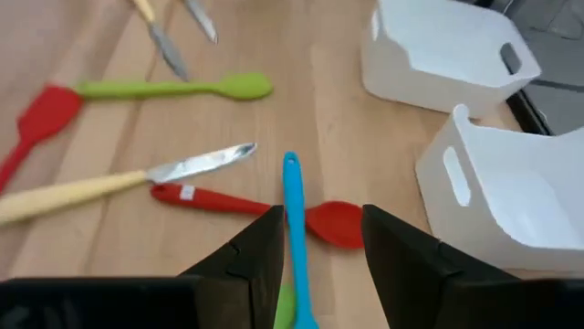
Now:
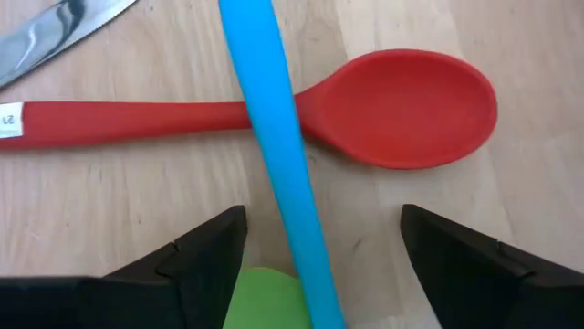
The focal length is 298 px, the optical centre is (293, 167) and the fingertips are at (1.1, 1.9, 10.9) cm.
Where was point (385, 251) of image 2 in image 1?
[331, 285]
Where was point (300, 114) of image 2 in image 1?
[305, 217]
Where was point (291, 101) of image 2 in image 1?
[303, 212]
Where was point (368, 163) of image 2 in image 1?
[328, 243]
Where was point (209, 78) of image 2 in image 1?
[266, 192]
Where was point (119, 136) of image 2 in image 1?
[230, 209]
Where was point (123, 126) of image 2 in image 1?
[233, 205]
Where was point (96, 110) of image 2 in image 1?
[224, 196]
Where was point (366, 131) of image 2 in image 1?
[329, 229]
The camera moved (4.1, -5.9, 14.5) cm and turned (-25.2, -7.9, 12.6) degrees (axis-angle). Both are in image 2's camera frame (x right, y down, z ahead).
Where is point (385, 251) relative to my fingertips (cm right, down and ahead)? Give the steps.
In image 1: (331, 285)
Lens distortion: small
With the camera's turn undone = (331, 285) rotated by (25.2, 7.9, -12.6) degrees = (380, 135)
Disparity in y = 135 − 251 = -116 px
Pixels from centre = 135 − 167 = -32 px
Depth = (focal length × move down − pixels from centre × move ahead) / disparity = (298 × (-5.9) − (-32) × 14.5) / (-116) = (-1758.2 − (-464)) / (-116) = -1294.2 / (-116) = 11.2 cm
Right of the camera = (x − centre x) × depth / focal length = (385 − 293) × 11.2 / 298 = 3.5 cm
Down from the camera = (y − centre y) × depth / focal length = (251 − 167) × 11.2 / 298 = 3.2 cm
Offset = (right, down, depth) − fingertips = (3.5, 3.2, 11.2) − (1.1, 1.9, 10.9) = (2.4, 1.3, 0.3) cm
Between the fingers? maybe
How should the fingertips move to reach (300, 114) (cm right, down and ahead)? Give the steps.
In image 1: (305, 217)
Lens distortion: small
With the camera's turn undone = (305, 217) rotated by (25.2, 7.9, -12.6) degrees = (344, 75)
Disparity in x = 344 − 300 = 44 px
Pixels from centre = 344 − 293 = 51 px
Depth = (focal length × move right − pixels from centre × move ahead) / disparity = (298 × 4.1 − 51 × 14.5) / 44 = (1221.8 − 739.5) / 44 = 482.3 / 44 = 11.0 cm
Right of the camera = (x − centre x) × depth / focal length = (300 − 293) × 11.0 / 298 = 0.3 cm
Down from the camera = (y − centre y) × depth / focal length = (114 − 167) × 11.0 / 298 = -2.0 cm
Offset = (right, down, depth) − fingertips = (0.3, -2.0, 11.0) − (1.1, 1.9, 10.9) = (-0.8, -3.9, 0.1) cm
Between the fingers? no
